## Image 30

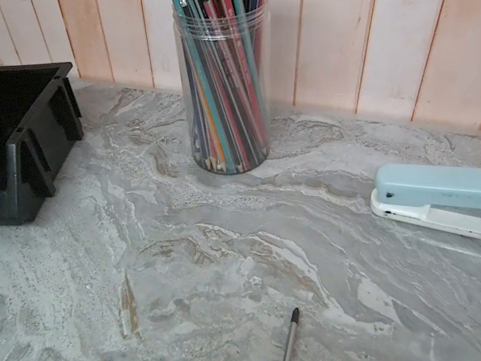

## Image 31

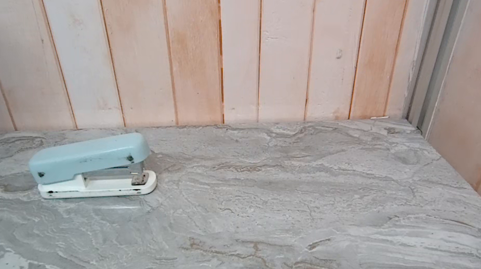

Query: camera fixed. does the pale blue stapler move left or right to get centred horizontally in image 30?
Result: Left.
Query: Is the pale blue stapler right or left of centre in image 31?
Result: Left.
